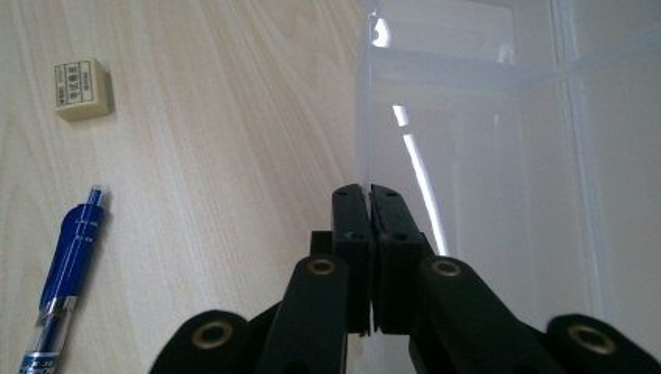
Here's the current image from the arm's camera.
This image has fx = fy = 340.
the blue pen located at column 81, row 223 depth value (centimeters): 16.2
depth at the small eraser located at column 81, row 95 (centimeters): 18.2
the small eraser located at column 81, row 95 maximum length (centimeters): 3.3
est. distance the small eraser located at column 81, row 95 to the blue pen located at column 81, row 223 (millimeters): 72
